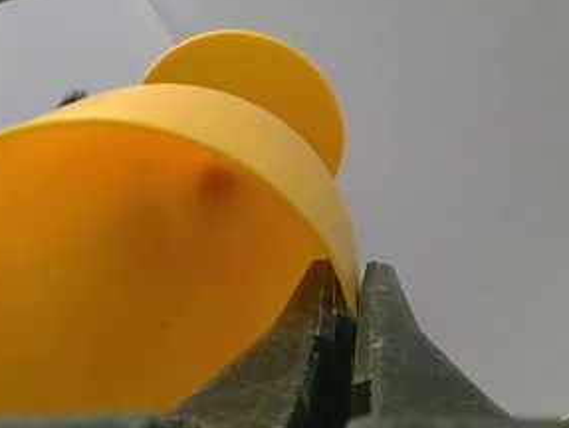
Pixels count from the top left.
| the spot at [425, 70] z-depth | 81.7 centimetres |
| estimated 3D distance, the spot at [425, 70] to the spot at [278, 371] | 76.0 centimetres |
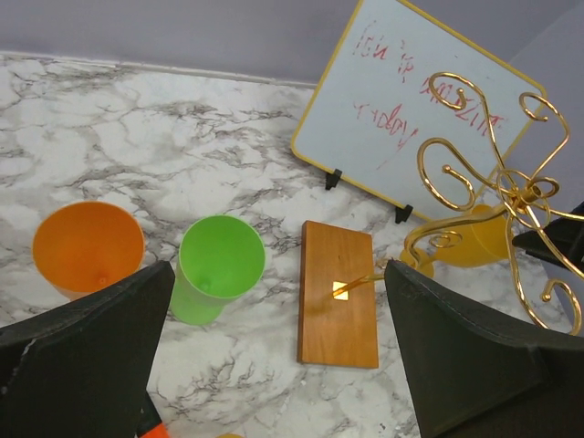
| the spot at [177, 337] z-depth | 44.4 centimetres |
| estimated 3D distance, the spot at [214, 99] to the spot at [369, 193] | 32.5 centimetres |
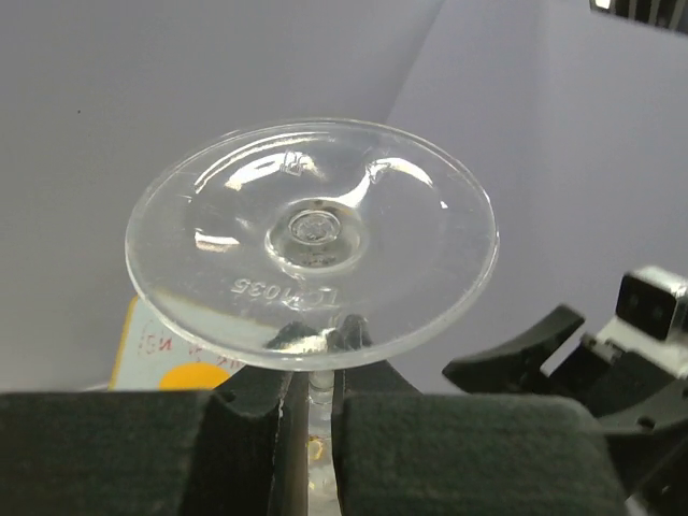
| the spot at [307, 53] z-depth | 68.9 centimetres |
| estimated 3D distance, the spot at [63, 40] to the spot at [515, 205] | 73.2 centimetres |
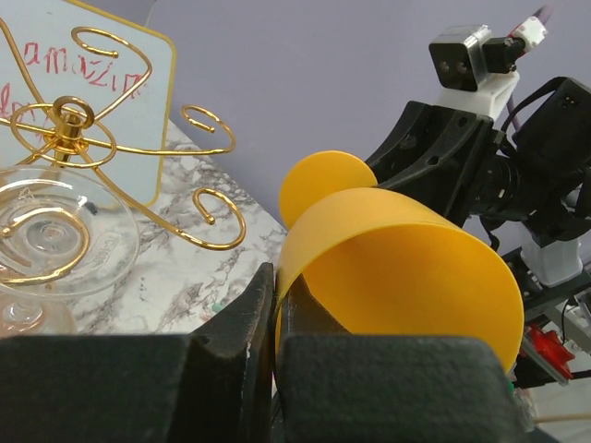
| the spot at [435, 167] z-depth | 24.8 centimetres |
| estimated 3D distance, the spot at [560, 298] to the spot at [435, 167] | 41.3 centimetres |
